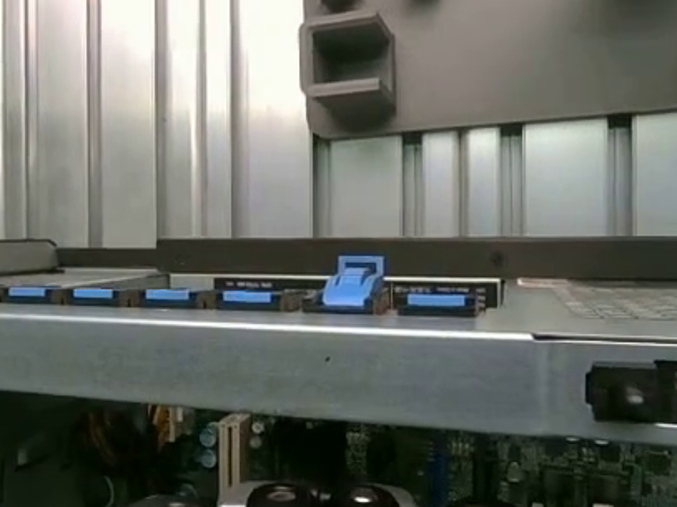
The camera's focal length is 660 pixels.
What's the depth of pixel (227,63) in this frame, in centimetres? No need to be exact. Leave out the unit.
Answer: 31
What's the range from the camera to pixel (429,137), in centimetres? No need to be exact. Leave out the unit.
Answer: 28
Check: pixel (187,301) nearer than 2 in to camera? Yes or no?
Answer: No
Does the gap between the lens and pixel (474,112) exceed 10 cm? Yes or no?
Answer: Yes
